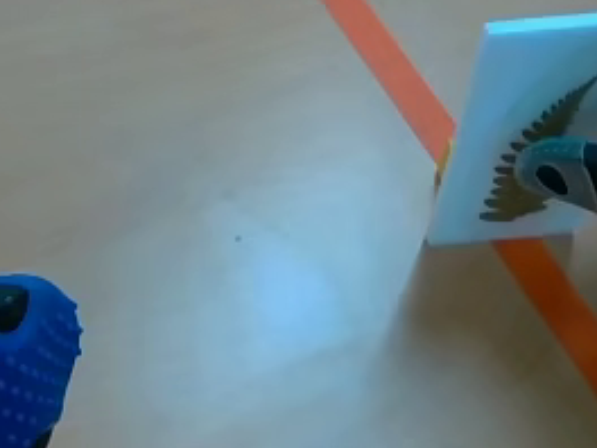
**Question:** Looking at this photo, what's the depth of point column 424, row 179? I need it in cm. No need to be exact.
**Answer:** About 36 cm.

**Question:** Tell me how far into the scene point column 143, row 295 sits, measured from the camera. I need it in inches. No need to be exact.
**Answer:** About 12 in.

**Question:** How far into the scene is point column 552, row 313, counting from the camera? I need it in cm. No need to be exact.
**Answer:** About 33 cm.

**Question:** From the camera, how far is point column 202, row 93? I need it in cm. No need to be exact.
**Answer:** About 37 cm.

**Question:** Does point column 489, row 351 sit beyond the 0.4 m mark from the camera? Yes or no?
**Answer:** No.

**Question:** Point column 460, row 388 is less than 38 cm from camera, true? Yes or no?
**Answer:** Yes.

